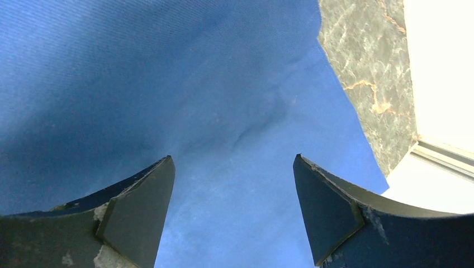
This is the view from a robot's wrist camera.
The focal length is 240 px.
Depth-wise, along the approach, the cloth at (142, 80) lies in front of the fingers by 3.1 centimeters.
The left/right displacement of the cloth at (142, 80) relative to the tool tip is 5.2 centimeters left.
